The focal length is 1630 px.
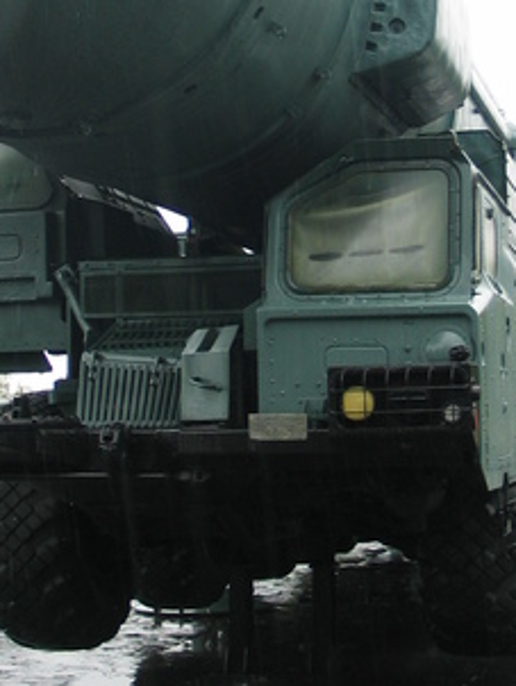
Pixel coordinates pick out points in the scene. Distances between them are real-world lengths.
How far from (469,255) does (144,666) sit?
325 cm

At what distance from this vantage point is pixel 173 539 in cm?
759

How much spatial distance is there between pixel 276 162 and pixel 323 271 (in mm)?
525

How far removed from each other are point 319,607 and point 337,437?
2.11 m

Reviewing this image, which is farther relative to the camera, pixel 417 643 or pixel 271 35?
pixel 417 643

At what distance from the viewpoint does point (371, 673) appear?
27.3ft

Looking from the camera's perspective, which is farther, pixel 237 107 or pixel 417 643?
pixel 417 643

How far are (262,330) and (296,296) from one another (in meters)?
0.22

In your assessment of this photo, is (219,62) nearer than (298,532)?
Yes

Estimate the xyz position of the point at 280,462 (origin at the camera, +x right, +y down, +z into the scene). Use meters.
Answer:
(0.09, 0.45, 6.30)

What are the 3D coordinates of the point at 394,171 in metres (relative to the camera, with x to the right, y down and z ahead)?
(0.57, -0.72, 6.82)

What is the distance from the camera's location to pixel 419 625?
10.2m

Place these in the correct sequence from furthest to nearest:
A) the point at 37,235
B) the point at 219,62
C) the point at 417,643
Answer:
the point at 417,643 > the point at 37,235 > the point at 219,62

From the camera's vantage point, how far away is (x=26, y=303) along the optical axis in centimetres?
746

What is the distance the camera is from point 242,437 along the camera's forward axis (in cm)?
621

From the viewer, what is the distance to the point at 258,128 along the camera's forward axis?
647 centimetres

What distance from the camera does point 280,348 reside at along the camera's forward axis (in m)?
6.55

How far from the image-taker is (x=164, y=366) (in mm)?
6754

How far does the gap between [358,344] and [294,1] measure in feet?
4.51

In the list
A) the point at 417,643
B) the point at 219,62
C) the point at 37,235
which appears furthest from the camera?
the point at 417,643

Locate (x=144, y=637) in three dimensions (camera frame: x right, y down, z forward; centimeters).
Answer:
(-68, 176, 999)

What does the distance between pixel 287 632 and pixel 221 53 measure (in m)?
4.79

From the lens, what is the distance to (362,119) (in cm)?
706
